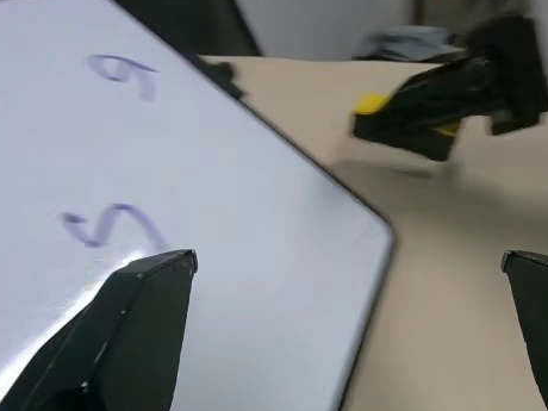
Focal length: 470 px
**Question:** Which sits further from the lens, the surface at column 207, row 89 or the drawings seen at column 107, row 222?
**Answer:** The surface at column 207, row 89.

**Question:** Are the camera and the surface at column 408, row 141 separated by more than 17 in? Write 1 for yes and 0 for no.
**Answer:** 0

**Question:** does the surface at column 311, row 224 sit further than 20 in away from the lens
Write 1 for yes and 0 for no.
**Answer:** 0

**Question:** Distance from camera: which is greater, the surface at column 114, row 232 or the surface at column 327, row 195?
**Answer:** The surface at column 327, row 195.

